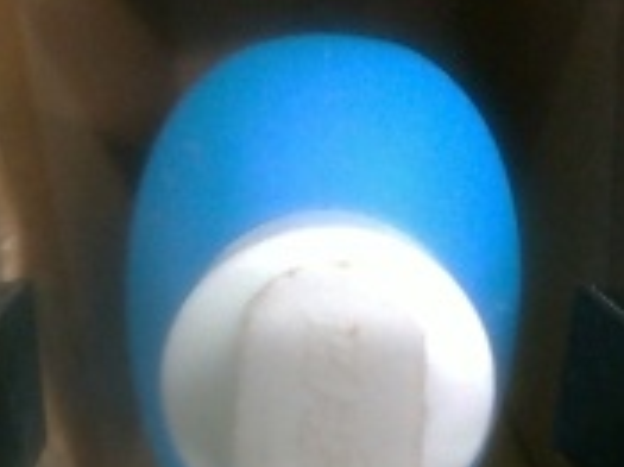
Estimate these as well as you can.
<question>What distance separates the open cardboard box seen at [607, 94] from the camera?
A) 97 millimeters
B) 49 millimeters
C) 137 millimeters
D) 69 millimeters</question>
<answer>C</answer>
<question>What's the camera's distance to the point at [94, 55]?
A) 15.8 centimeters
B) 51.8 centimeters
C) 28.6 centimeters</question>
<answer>A</answer>
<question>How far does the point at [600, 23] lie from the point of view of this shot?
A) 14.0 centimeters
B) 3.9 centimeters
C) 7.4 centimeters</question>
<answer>A</answer>
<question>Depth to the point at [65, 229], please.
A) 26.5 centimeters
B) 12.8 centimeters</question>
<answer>B</answer>
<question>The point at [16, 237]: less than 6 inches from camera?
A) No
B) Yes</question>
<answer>B</answer>
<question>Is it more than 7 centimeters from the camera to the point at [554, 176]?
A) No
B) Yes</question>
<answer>B</answer>
